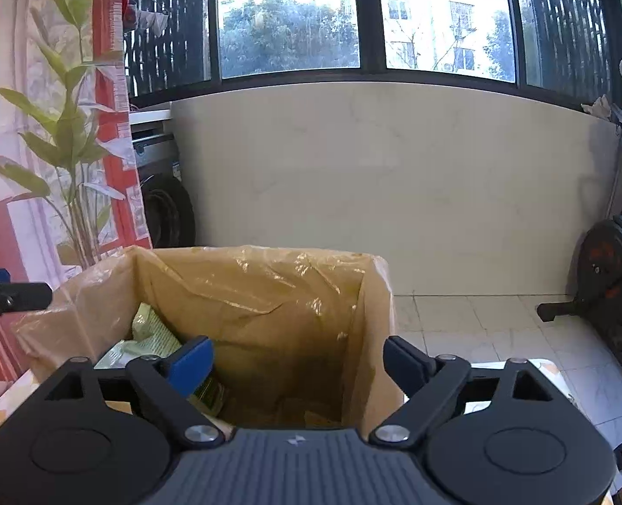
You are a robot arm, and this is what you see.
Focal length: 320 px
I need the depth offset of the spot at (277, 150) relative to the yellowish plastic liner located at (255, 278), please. 1008 millimetres
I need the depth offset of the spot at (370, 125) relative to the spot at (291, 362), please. 906 millimetres
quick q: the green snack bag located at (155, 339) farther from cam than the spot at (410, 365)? yes
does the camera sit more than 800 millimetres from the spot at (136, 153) yes
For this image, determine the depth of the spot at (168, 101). 1373 millimetres
